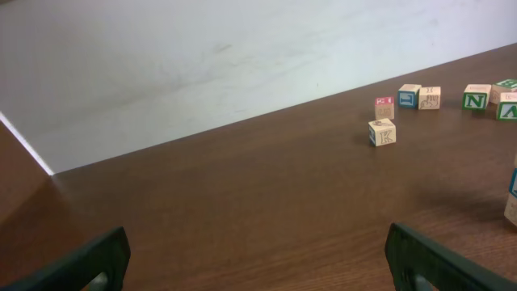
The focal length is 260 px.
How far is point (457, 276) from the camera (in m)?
0.063
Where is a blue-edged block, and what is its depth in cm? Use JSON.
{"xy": [406, 97], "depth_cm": 47.3}
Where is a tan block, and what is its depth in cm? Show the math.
Position in the image: (430, 96)
Edge pixels: (429, 87), (429, 108)
Apparent size = 108 - 87 = 21 px
True size: about 3.6 cm
Distance from the camera = focal length * true size / apparent size = 260 * 3.6 / 21 = 44.6 cm
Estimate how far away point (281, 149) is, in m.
0.476
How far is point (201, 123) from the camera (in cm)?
62.9
